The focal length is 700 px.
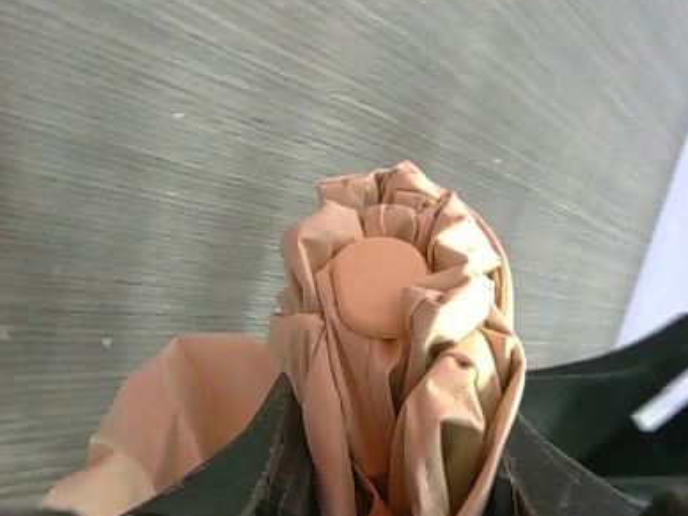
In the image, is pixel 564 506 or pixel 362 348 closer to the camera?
pixel 564 506

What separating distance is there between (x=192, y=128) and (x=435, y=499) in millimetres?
183

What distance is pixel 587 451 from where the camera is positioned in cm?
29.2

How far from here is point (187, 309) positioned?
25.8 centimetres

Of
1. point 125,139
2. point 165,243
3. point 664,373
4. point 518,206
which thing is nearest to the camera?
point 125,139

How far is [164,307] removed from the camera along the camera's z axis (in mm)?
251

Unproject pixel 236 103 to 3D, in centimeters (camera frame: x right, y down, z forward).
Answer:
(-3.7, -5.3, 25.1)

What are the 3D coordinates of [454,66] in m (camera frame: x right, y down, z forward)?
(0.055, -0.093, 0.344)

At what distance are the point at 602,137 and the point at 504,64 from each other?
173 millimetres

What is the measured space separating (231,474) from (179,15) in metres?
0.174

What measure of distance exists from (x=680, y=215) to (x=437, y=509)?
28.30 inches

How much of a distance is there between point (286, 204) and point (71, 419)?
111mm

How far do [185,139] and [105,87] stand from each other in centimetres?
3.2

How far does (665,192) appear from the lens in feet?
2.240

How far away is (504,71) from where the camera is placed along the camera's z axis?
380 mm

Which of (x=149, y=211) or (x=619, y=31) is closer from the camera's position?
(x=149, y=211)

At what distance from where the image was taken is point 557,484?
0.082m

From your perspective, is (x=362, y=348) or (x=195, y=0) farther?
(x=195, y=0)

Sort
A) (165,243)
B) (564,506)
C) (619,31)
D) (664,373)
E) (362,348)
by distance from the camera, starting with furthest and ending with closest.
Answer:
(619,31) → (664,373) → (165,243) → (362,348) → (564,506)

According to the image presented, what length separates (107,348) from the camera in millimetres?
238

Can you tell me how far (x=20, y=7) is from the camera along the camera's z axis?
0.191m

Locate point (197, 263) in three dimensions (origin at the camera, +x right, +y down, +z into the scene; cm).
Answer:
(-5.2, 0.2, 25.7)

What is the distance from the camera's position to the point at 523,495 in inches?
3.08
